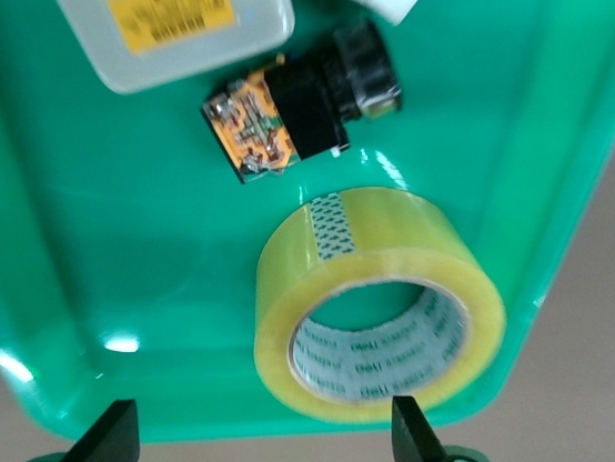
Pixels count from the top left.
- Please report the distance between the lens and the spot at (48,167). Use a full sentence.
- Looking through the camera, the spot at (48,167) is about 178 mm away.
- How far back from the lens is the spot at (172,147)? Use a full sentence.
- From the lens, the spot at (172,147) is about 179 mm away.
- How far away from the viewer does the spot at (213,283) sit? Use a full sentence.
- The spot at (213,283) is at a depth of 221 mm.
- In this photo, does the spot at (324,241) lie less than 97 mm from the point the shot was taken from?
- No
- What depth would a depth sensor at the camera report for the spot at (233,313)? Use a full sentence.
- In this image, the depth of the spot at (233,313) is roughly 234 mm.
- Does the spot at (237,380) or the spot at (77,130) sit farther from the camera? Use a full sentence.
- Out of the spot at (237,380) and the spot at (77,130), the one further from the camera is the spot at (237,380).
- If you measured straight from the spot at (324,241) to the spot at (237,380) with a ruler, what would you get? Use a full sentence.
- Between the spot at (324,241) and the spot at (237,380), the distance is 127 mm.
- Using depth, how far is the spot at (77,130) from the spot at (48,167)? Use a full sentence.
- The distance separating the spot at (77,130) and the spot at (48,167) is roughly 22 mm.
